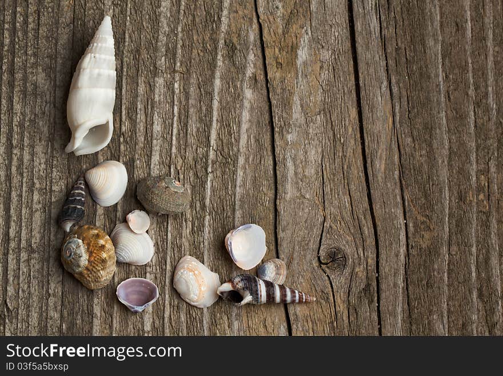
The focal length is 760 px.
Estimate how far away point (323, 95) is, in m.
0.37
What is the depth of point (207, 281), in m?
0.36
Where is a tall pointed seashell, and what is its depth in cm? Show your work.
Pixel: (93, 94)
Edge pixels: (84, 153), (107, 15)
Span in the image = sqrt((107 - 84)^2 + (153 - 15)^2) = 140 px
True span ≈ 6.3 cm
Depth = focal length * true span / span in the image = 760 * 6.3 / 140 = 34.2 cm
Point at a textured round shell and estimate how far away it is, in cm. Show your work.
Pixel: (89, 256)
Edge pixels: (75, 226), (103, 286)
Span in the image = sqrt((103 - 75)^2 + (286 - 226)^2) = 66 px
True span ≈ 3.0 cm
Depth = focal length * true span / span in the image = 760 * 3.0 / 66 = 34.5 cm
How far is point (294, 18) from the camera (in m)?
0.37
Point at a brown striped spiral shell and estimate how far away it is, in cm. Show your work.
Pixel: (259, 291)
Edge pixels: (219, 288), (315, 298)
Span in the image = sqrt((315 - 219)^2 + (298 - 288)^2) = 97 px
True span ≈ 4.6 cm
Depth = focal length * true span / span in the image = 760 * 4.6 / 97 = 36.0 cm
